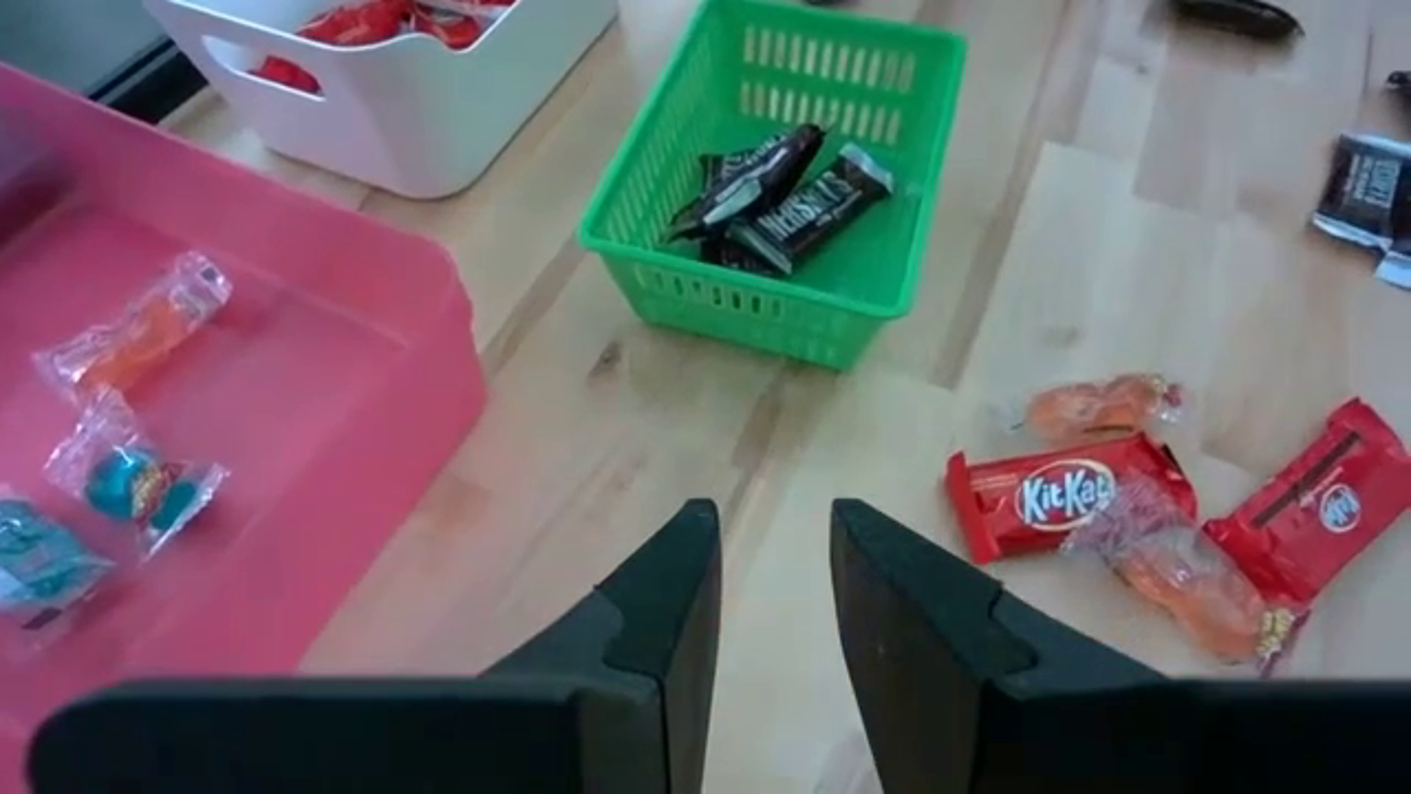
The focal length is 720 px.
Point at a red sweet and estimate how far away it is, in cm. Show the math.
Location: (1030, 497)
Opposite edges: (956, 511), (1179, 466)
Size in the image = √((1179 - 956)² + (511 - 466)²) = 227 px
Physical size ≈ 7.9 cm
Depth = focal length × physical size / size in the image = 720 × 7.9 / 227 = 25.1 cm
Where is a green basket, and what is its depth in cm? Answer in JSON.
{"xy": [777, 67], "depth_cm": 32.0}
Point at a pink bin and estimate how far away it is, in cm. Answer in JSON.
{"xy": [320, 393], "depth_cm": 27.4}
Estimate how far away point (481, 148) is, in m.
0.322
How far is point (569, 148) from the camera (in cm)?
34.1
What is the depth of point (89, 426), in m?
0.261
